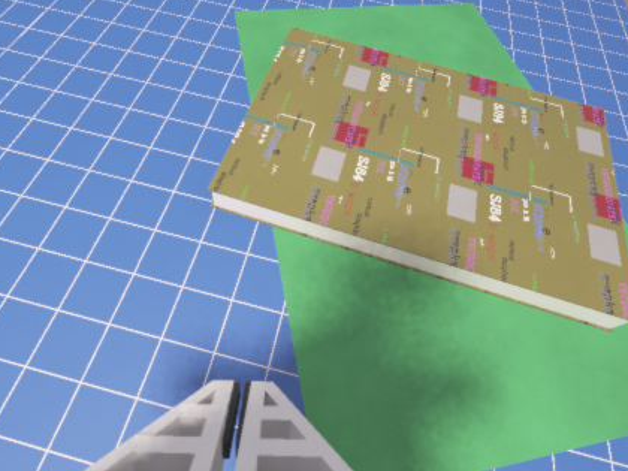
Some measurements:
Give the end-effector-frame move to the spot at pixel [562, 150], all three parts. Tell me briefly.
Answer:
19.1 centimeters right, 1.5 centimeters up and 20.2 centimeters forward.
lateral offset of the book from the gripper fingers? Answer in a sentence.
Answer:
I'd say 9.8 centimeters right.
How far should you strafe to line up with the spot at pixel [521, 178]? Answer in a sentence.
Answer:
My estimate is 15.4 centimeters right.
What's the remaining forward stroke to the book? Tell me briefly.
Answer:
Estimated 17.5 centimeters.
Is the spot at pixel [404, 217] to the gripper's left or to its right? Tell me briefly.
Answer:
Going by the photo, right.
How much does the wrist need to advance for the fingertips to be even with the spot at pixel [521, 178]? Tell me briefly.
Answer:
18.0 centimeters or so.
